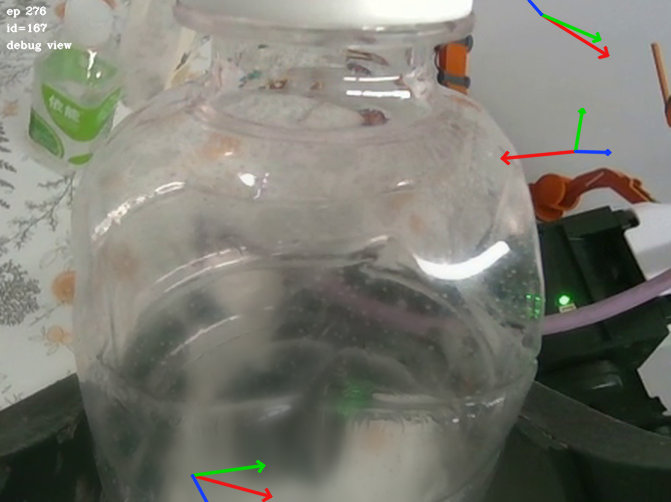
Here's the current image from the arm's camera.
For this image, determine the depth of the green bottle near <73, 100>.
17.3 inches

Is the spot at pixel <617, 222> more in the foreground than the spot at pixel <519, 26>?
yes

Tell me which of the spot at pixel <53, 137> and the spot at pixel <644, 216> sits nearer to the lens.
the spot at pixel <644, 216>

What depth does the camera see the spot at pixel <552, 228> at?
11.2 inches

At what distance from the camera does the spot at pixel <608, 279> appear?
10.8 inches

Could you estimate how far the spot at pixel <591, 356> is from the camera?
10.3 inches

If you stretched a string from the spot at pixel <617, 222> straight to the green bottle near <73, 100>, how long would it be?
15.0 inches

